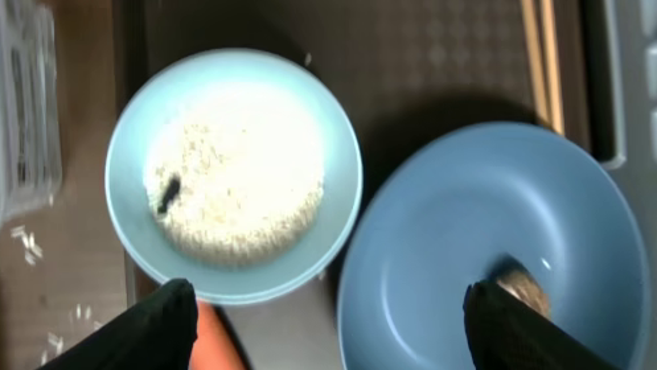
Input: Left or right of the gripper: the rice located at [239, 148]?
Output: left
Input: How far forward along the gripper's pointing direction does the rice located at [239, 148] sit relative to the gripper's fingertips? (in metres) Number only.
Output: 0.141
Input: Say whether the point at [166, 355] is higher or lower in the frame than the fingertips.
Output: lower
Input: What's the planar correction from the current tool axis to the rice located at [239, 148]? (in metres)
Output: left: 0.052, then down: 0.030
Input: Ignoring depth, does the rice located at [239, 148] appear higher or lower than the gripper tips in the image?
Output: higher
